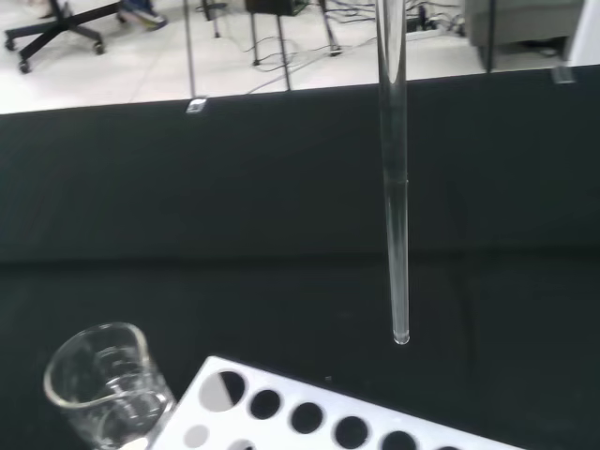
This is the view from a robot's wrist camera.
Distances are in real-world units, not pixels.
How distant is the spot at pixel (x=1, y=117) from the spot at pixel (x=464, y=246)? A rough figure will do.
Approximately 73 cm.
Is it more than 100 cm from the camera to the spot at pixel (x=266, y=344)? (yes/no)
No.
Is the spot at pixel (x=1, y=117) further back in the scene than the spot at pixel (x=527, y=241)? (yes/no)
Yes.
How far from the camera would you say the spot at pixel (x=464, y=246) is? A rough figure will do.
Approximately 56 cm.
